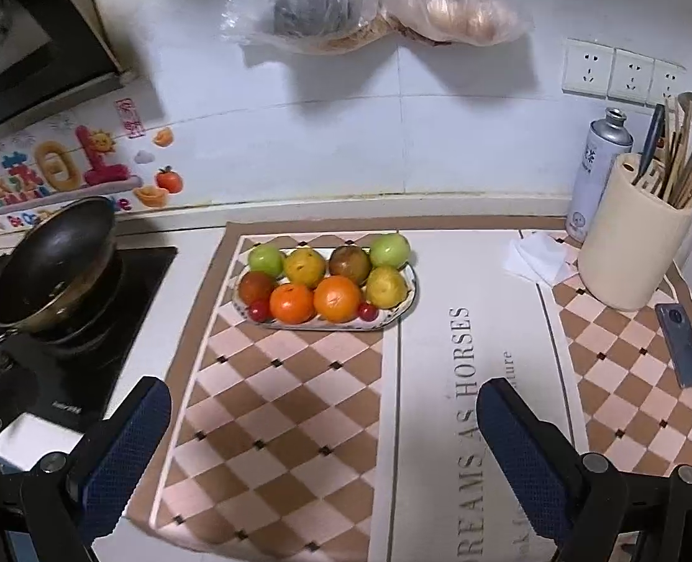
Between point (540,546) and point (89,65), the more distant from the lens is point (89,65).
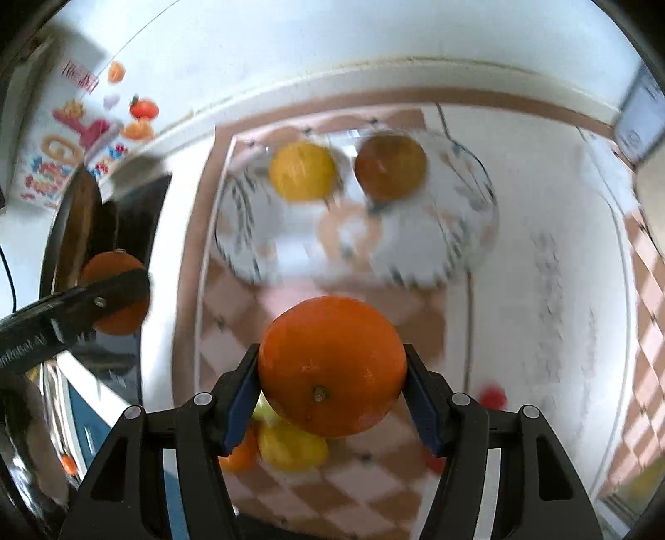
Between point (194,404) and point (412,156), the more distant from the lens is point (412,156).
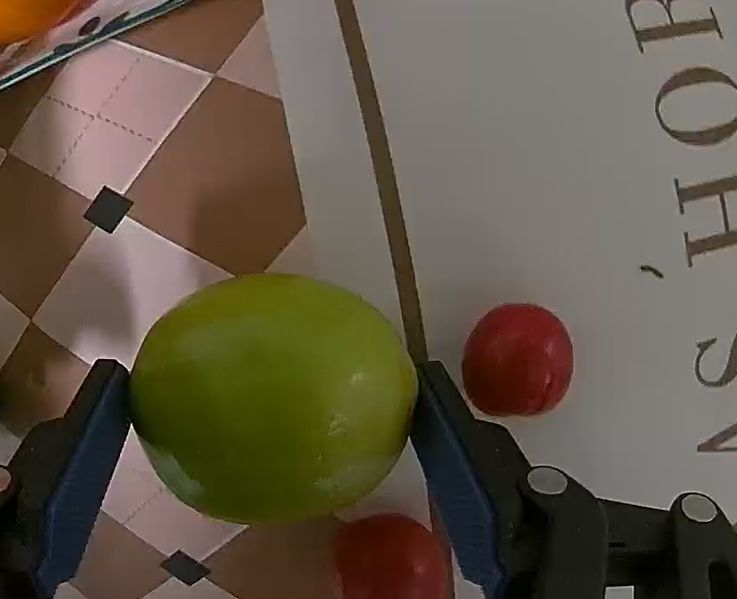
Between point (520,542) and point (37,154), the more distant from the lens is point (37,154).
